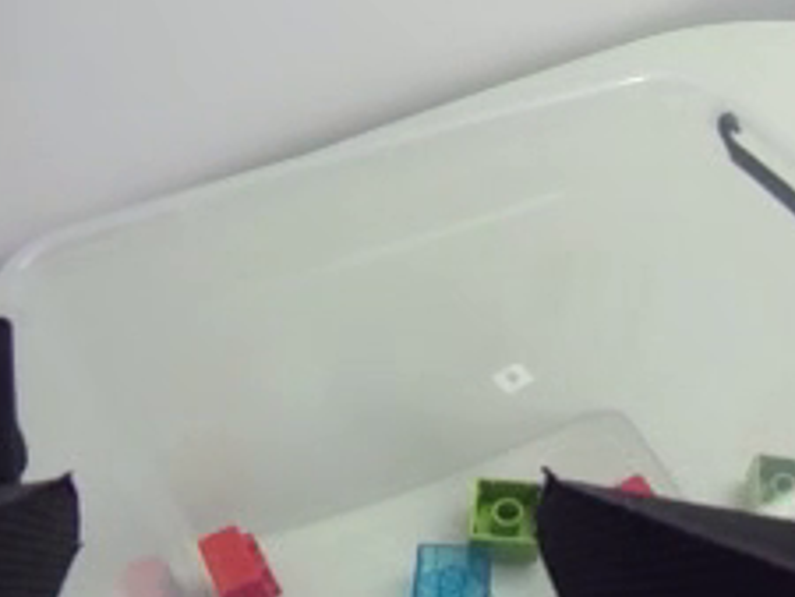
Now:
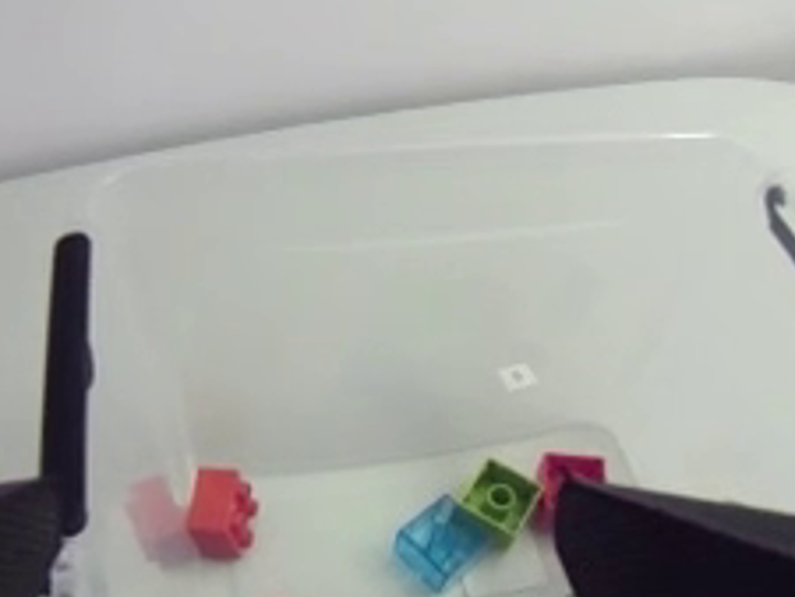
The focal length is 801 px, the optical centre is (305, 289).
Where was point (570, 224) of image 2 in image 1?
[522, 203]
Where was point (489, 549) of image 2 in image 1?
[504, 569]
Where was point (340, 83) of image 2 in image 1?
[283, 121]
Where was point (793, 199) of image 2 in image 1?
[748, 123]
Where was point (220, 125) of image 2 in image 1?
[172, 190]
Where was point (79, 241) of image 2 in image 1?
[0, 326]
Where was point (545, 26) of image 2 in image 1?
[477, 19]
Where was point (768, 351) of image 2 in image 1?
[762, 287]
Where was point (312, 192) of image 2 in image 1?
[240, 228]
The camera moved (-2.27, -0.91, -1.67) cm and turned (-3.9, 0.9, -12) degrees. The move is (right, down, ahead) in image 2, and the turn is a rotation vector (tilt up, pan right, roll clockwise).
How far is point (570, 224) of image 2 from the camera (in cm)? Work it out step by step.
Same point in image 1: (522, 203)
Lens distortion: too large to triangulate
Estimated depth ≈ 31.9 cm
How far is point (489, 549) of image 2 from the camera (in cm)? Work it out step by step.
Same point in image 1: (504, 569)
Lens distortion: too large to triangulate
Estimated depth ≈ 35.9 cm
